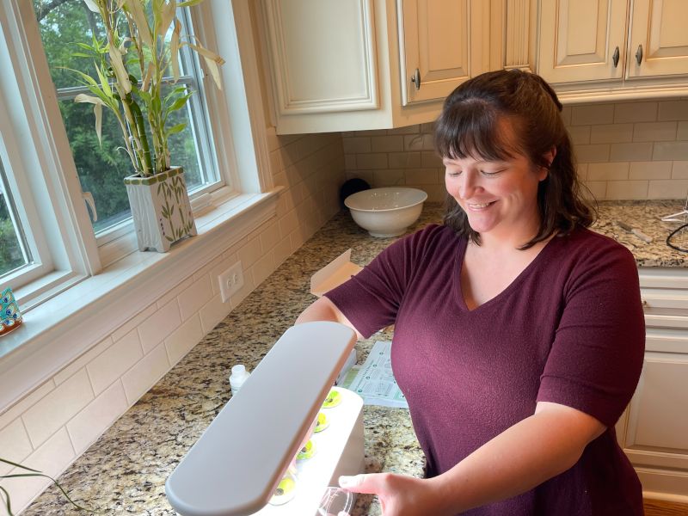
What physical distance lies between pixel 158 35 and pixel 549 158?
0.90 meters

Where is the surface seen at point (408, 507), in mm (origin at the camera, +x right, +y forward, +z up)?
(77, 608, -296)

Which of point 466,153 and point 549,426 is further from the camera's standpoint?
point 466,153

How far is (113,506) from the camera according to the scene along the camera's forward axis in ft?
2.92

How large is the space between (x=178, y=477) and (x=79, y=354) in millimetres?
699

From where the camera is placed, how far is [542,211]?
91 centimetres

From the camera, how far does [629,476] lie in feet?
3.04

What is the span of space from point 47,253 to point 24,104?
1.01 feet

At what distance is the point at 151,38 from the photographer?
1.12 m

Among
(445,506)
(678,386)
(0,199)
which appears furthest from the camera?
(678,386)

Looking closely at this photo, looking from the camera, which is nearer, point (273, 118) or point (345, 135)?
point (273, 118)

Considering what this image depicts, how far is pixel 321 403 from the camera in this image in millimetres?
513

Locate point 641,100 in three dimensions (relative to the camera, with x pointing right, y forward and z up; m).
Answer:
(1.25, 2.15, 0.66)

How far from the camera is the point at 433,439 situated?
0.95 metres

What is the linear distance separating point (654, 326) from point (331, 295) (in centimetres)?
134

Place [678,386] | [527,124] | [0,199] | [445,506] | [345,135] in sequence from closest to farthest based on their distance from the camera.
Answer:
[445,506] → [527,124] → [0,199] → [678,386] → [345,135]

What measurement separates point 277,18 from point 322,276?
910mm

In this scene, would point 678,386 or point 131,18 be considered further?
point 678,386

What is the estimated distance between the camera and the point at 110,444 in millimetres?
1054

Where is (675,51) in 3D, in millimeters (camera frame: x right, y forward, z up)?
(1170, 1810, 730)

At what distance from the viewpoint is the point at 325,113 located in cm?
183

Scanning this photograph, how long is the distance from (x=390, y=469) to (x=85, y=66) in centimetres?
112

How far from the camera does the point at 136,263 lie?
120 centimetres
